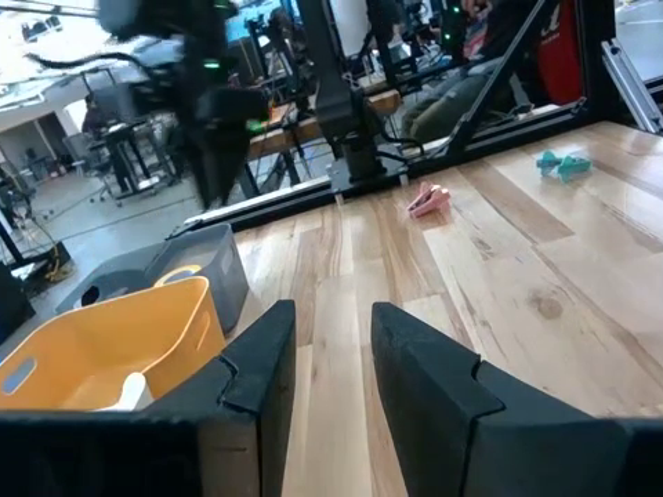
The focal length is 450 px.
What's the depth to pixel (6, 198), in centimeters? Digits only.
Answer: 390.1
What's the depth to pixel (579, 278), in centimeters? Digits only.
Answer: 39.0
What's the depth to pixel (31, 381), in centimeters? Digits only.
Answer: 40.9
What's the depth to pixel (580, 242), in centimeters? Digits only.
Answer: 43.9
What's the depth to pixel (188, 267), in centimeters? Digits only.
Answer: 53.9
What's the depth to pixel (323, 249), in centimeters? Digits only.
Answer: 60.7
